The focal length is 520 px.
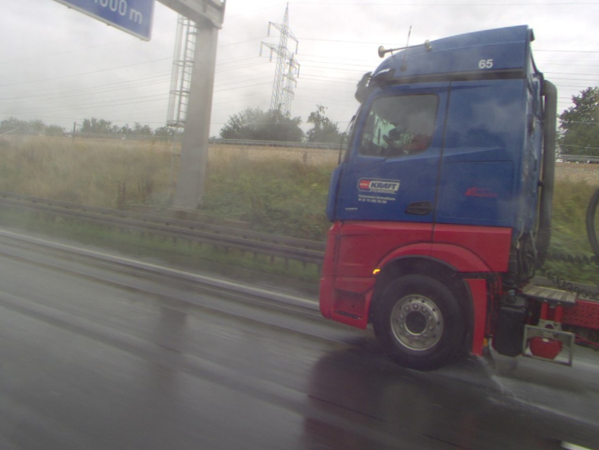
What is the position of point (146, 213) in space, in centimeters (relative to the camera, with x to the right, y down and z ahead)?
(-569, -41, 1921)

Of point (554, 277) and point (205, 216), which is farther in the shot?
point (205, 216)

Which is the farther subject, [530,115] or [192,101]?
[192,101]

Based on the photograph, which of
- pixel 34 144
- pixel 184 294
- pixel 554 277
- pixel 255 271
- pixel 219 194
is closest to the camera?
pixel 554 277

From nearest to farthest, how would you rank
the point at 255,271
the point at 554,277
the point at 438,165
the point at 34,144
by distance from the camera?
the point at 554,277 < the point at 438,165 < the point at 255,271 < the point at 34,144

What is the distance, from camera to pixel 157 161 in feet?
86.5

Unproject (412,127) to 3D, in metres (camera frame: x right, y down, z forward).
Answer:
(1.28, -1.07, 5.92)

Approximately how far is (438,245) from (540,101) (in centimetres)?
175

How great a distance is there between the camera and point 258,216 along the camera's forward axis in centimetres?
1809

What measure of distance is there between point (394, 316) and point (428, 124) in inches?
84.1

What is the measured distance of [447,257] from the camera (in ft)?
18.7

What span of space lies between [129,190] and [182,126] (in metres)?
5.26

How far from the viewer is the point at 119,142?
2937cm

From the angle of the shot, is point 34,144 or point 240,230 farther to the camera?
point 34,144

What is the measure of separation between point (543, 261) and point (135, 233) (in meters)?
14.2

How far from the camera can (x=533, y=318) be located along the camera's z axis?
17.3ft

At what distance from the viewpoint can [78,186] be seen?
80.5ft

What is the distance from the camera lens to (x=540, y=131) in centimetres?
532

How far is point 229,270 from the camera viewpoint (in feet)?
47.2

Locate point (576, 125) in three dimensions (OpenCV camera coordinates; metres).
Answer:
(2.72, -0.94, 5.17)

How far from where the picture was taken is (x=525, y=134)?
5.41 meters

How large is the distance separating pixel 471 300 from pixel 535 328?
0.65m

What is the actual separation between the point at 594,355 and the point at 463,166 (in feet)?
7.08
